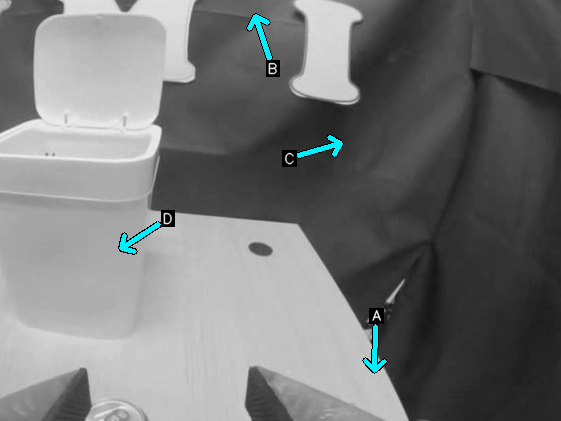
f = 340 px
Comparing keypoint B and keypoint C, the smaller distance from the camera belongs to keypoint B.
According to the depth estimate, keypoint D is 12.5 inches from the camera.
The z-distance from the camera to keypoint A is 17.9 inches.
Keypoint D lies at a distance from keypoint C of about 23.7 inches.
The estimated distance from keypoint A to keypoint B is 31.9 inches.
